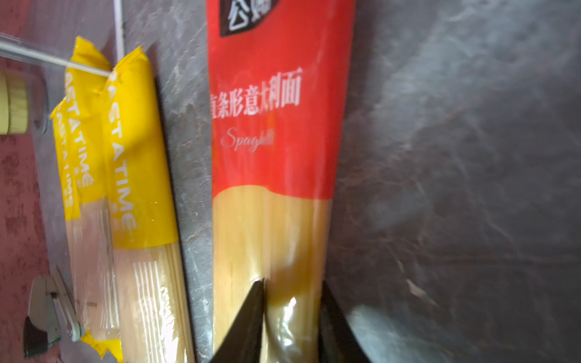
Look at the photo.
Prompt: Find the real distance, not the image one, between pixel (192, 70) and pixel (149, 123).
Response: 5.5 centimetres

Prompt: How far from the camera would you say pixel (416, 202) is?
Response: 8.4 centimetres

Prompt: what is distance of pixel (152, 75) to the camera
Response: 18.5 centimetres

Prompt: depth from camera for pixel (149, 123)
Response: 16.7 centimetres

Prompt: I'd like the distance from the camera to pixel (375, 167).
Response: 9.1 centimetres

Prompt: i need the depth for pixel (494, 184)
Response: 7.1 centimetres

